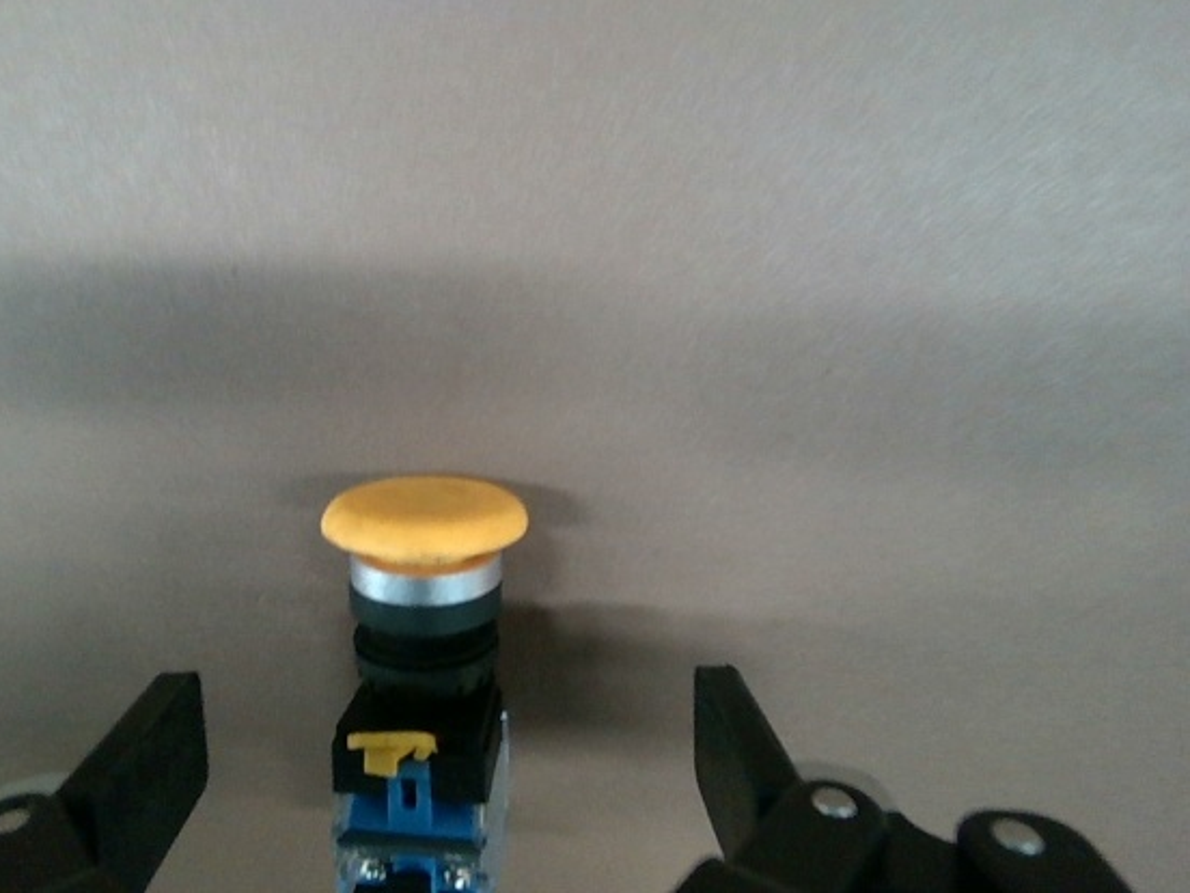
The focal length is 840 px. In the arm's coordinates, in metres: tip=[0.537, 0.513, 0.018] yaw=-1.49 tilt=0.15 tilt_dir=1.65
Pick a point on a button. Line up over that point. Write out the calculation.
Button: at (425, 687)
Going straight down, the gripper lands at: (450, 682)
Gap right in the image ≈ -0.003 m
Gap up in the image ≈ 0.001 m
Image right, in the arm's axes = (cos(yaw), sin(yaw)) = (cos(-1.49), sin(-1.49)) = (0.081, -0.997)
Image up, in the arm's axes = (-sin(yaw), cos(yaw)) = (0.997, 0.081)
Move = gap right × image right + gap up × image up = -0.003 × (0.081, -0.997) + 0.001 × (0.997, 0.081) = (0.001, 0.003) m
Goal = tip + move = (0.537, 0.513) + (0.001, 0.003) = (0.538, 0.516) m
Distance to move = √(0.001² + 0.003²) = 0.003 m
Lined up before the move (within 0.02 m)? 0.003 < 0.02, so yes
